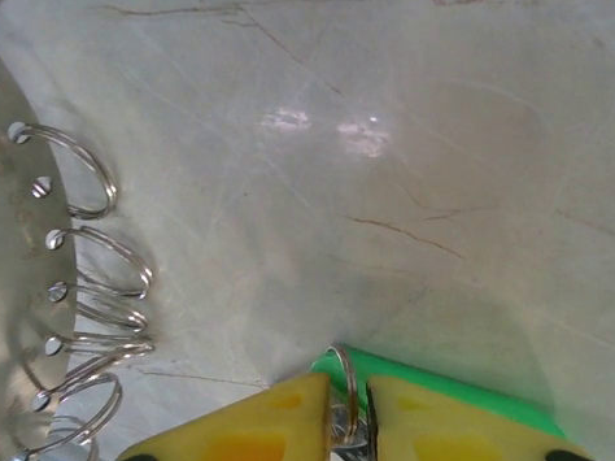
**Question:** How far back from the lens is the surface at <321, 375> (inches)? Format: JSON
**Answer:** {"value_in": 3.5}

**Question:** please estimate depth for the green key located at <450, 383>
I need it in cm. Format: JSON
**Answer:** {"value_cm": 8.8}

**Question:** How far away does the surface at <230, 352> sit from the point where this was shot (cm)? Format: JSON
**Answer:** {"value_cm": 11.6}

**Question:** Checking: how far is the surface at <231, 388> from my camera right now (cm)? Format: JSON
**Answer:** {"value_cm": 12.4}

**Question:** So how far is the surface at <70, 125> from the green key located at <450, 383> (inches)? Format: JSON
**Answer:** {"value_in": 3.4}

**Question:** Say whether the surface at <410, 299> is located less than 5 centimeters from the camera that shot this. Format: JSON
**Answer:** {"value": false}

